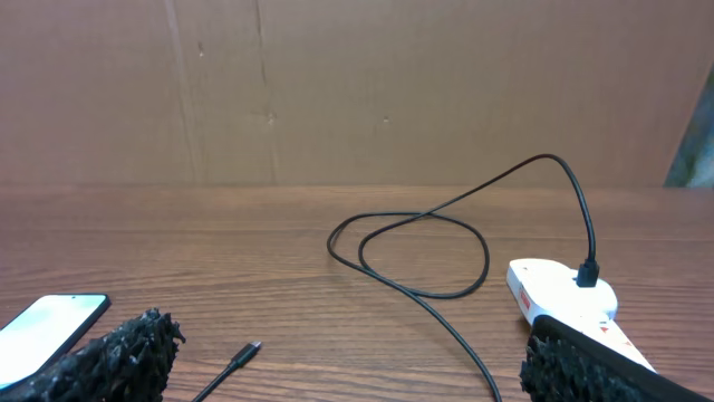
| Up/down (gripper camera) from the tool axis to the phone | down |
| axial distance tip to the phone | 17.3cm |
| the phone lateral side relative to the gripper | left |
